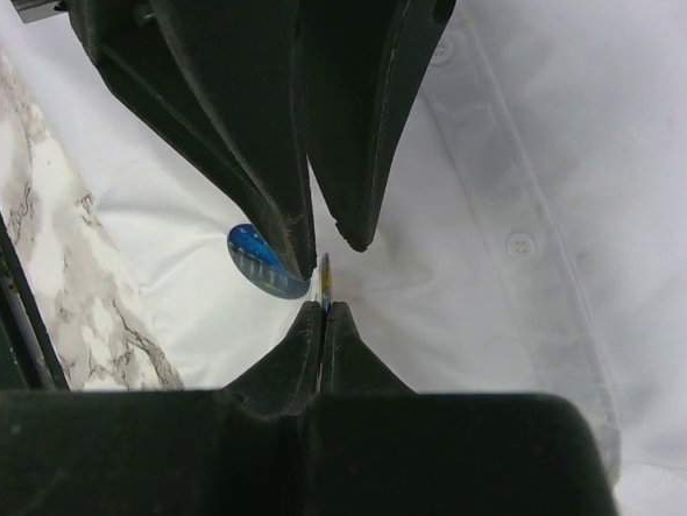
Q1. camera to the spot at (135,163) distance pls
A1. roughly 0.219 metres

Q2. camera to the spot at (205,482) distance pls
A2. roughly 0.034 metres

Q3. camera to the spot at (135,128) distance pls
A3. roughly 0.214 metres

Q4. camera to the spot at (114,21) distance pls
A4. roughly 0.090 metres

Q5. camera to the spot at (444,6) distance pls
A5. roughly 0.090 metres

